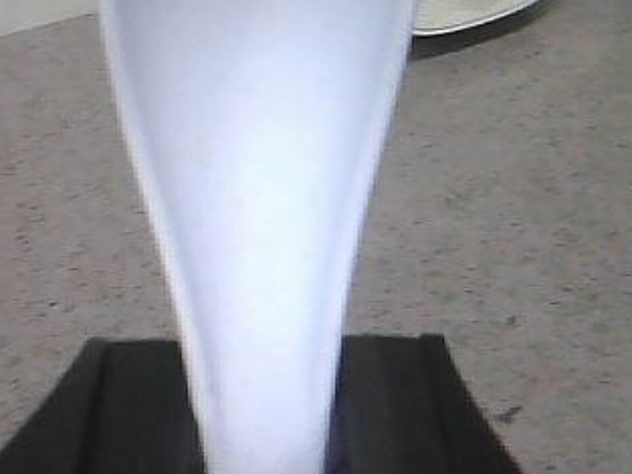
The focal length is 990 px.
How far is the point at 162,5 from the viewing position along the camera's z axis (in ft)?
0.365

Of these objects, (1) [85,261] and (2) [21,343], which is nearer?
(2) [21,343]

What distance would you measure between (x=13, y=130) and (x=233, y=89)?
50.9cm

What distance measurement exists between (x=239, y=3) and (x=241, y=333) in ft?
0.123

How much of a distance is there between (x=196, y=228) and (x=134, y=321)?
1.206 feet

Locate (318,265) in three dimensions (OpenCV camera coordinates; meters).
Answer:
(0.000, 0.003, 0.111)

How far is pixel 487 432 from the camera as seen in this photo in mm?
98

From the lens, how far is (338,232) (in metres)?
0.112

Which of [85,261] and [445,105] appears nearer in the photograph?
[85,261]

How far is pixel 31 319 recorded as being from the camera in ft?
1.544

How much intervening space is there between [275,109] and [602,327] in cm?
38.4

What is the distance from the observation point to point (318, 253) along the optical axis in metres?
0.111

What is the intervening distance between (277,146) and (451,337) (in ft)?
1.185

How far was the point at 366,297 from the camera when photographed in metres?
0.484

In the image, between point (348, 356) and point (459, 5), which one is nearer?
point (348, 356)

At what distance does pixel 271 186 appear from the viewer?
0.112 m

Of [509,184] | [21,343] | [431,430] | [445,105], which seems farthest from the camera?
[445,105]

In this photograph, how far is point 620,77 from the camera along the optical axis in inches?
24.78

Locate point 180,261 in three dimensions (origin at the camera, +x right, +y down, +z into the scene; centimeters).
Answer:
(-1.5, 0.3, 11.0)

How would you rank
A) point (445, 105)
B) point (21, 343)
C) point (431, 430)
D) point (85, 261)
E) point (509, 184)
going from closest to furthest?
point (431, 430) → point (21, 343) → point (85, 261) → point (509, 184) → point (445, 105)

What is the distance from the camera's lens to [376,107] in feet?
0.370

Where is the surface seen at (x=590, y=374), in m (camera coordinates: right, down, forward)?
(0.118, 0.059, 0.449)

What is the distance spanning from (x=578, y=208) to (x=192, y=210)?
0.446m
